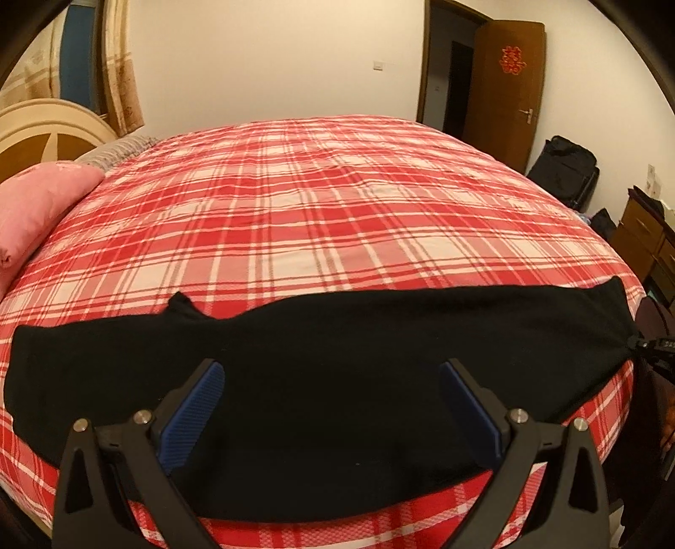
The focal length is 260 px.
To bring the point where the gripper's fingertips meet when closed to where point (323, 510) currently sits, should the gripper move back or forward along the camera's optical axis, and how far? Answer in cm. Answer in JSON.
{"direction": "back", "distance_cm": 2.8}

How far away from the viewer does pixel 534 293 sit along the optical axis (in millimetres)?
203

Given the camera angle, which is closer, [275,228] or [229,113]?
[275,228]

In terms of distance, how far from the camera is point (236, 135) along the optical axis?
826mm

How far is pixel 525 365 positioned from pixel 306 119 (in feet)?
4.462

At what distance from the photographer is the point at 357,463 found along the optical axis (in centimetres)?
12.1

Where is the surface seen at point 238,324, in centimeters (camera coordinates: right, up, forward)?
(-6.6, -2.6, 17.9)

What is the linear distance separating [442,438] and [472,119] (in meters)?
3.434

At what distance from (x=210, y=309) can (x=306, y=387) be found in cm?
11.7

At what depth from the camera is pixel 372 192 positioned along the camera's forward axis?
1.324ft

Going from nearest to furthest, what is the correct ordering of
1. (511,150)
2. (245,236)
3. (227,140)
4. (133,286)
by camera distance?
(133,286) → (245,236) → (227,140) → (511,150)

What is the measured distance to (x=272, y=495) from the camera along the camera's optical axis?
106mm

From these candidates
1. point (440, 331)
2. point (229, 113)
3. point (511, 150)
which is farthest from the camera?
point (511, 150)

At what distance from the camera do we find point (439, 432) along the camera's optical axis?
0.423 ft

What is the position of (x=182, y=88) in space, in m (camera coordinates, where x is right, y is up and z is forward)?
(-0.986, 1.340, 1.145)

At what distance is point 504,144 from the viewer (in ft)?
6.461

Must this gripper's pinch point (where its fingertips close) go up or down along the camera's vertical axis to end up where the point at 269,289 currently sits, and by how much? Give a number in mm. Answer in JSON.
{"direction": "up", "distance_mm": 34}

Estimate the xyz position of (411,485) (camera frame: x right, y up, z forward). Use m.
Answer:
(0.047, -0.113, 0.112)

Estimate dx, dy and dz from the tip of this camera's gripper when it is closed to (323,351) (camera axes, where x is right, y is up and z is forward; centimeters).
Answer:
(-0.3, -0.7, 3.9)

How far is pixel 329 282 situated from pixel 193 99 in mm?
1858

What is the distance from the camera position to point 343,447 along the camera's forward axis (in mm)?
126

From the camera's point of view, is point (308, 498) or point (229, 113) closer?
point (308, 498)

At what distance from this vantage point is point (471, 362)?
0.161m

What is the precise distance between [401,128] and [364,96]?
1.233 m

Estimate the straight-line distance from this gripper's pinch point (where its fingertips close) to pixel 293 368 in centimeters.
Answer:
4.1

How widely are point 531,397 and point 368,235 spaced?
0.806 ft

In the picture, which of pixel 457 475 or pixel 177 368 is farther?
pixel 177 368
